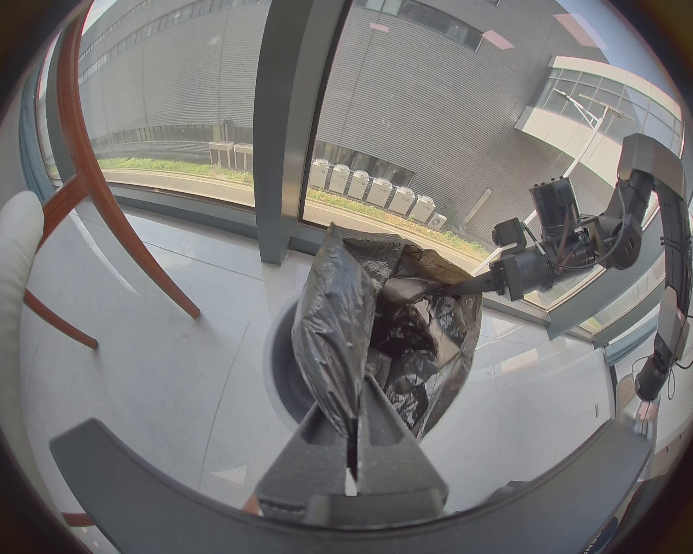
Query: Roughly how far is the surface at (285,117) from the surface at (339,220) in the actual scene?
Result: 35.7 cm
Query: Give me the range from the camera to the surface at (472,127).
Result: 30.6 cm
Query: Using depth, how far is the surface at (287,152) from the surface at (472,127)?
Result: 41.3 cm
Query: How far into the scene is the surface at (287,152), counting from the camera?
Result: 28.7 cm
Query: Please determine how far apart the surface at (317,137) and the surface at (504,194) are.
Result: 53.7 cm
